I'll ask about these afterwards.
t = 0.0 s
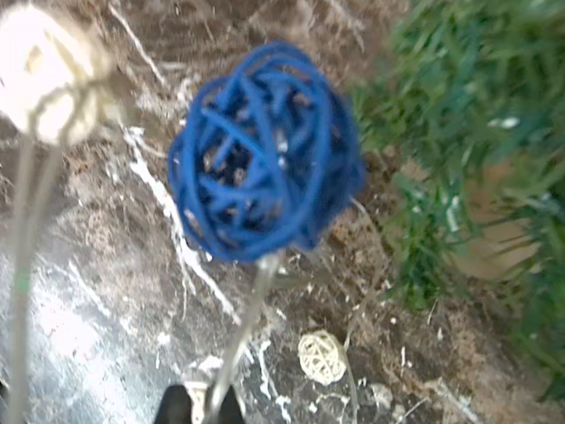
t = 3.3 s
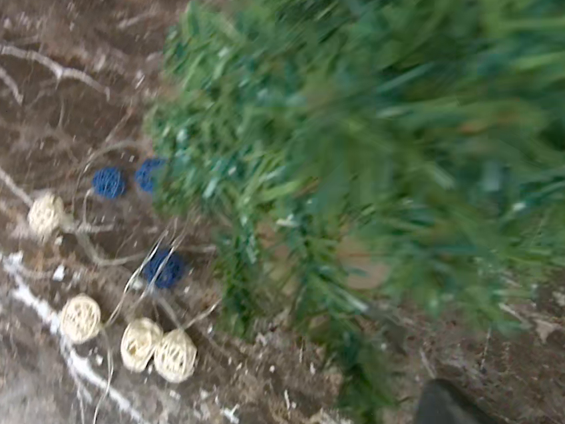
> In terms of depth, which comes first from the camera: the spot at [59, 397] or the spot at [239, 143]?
The spot at [239, 143].
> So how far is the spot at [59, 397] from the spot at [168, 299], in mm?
About 100 mm.
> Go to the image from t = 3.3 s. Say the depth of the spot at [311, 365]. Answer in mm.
About 355 mm.
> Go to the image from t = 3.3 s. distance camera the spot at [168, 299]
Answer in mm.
About 352 mm.
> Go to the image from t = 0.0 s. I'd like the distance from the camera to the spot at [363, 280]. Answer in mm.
About 326 mm.
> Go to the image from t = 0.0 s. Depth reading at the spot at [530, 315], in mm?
About 176 mm.
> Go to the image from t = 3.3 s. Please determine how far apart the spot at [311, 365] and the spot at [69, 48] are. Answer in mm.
About 356 mm.
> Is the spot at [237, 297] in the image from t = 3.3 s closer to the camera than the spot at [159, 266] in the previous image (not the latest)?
Yep.
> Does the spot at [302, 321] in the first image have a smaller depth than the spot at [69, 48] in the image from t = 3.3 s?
Yep.
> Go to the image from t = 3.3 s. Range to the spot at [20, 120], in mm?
About 379 mm.
